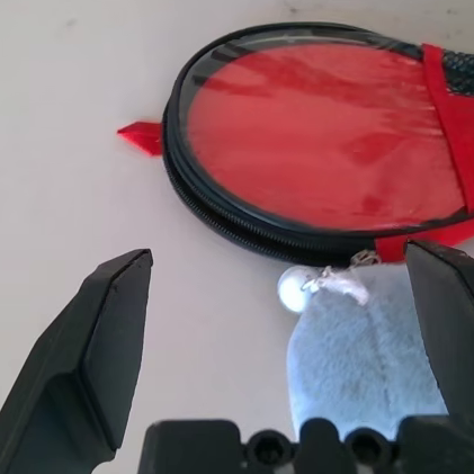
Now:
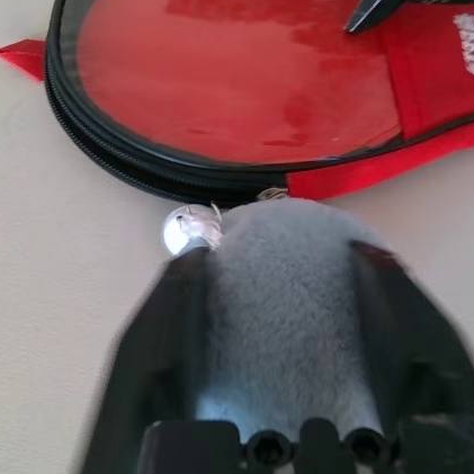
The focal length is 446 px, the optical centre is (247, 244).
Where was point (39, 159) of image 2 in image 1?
[159, 222]
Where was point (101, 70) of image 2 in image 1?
[210, 148]
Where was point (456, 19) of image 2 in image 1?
out of view
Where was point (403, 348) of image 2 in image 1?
on the gripper
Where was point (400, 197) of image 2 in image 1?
hidden
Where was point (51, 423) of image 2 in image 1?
hidden
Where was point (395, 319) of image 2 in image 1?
on the gripper
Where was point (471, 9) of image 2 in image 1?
out of view
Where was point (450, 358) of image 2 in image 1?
on the gripper
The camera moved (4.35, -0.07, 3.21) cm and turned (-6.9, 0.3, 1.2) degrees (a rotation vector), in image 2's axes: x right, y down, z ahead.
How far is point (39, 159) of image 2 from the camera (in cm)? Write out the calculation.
In image 1: (159, 222)
Lens distortion: small
Corrected for the turn = (159, 222) rotated by (6.9, -0.3, -1.2) degrees = (154, 169)
Parallax in x = 154 - 39 = 115 px
Pixels from centre = 154 - 247 = -93 px
Depth = (focal length * move right - pixels from centre * move ahead) / parallax = (446 * 4.35 - (-93) * 3.21) / 115 = (1940.1 - (-298.53)) / 115 = 2238.63 / 115 = 19.5 cm
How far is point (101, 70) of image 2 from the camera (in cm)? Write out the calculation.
In image 1: (210, 148)
Lens distortion: small
Corrected for the turn = (210, 148) rotated by (6.9, -0.3, -1.2) degrees = (204, 91)
Parallax in x = 204 - 101 = 103 px
Pixels from centre = 204 - 247 = -43 px
Depth = (focal length * move right - pixels from centre * move ahead) / parallax = (446 * 4.35 - (-43) * 3.21) / 103 = (1940.1 - (-138.03)) / 103 = 2078.13 / 103 = 20.2 cm
